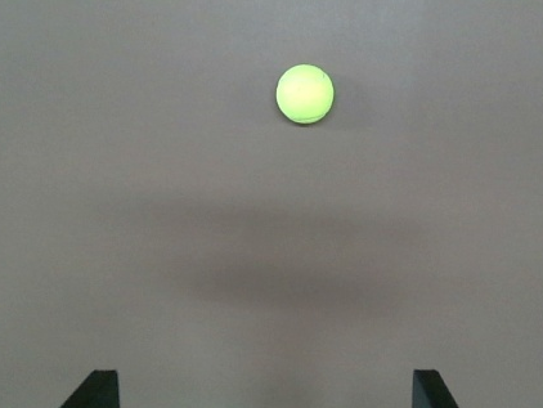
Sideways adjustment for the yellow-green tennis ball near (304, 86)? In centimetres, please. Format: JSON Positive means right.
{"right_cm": 1.6}
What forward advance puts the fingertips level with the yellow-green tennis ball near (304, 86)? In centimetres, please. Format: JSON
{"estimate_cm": 40.5}
